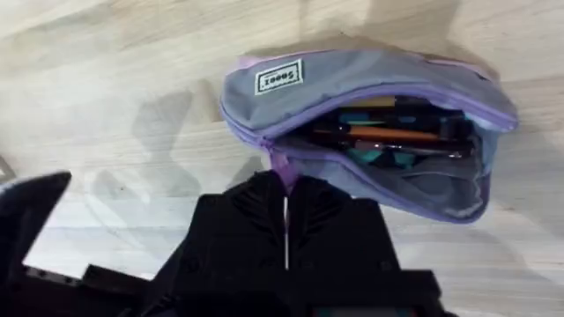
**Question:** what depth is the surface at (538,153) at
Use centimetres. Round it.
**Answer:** 27

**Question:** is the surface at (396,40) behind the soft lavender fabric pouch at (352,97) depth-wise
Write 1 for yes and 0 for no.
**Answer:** 1

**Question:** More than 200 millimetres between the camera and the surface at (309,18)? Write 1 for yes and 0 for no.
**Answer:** 1

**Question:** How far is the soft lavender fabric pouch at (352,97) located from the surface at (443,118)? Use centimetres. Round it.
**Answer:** 8

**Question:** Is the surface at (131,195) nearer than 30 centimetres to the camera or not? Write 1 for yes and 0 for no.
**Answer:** 0

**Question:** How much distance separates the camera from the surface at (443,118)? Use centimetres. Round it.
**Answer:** 22

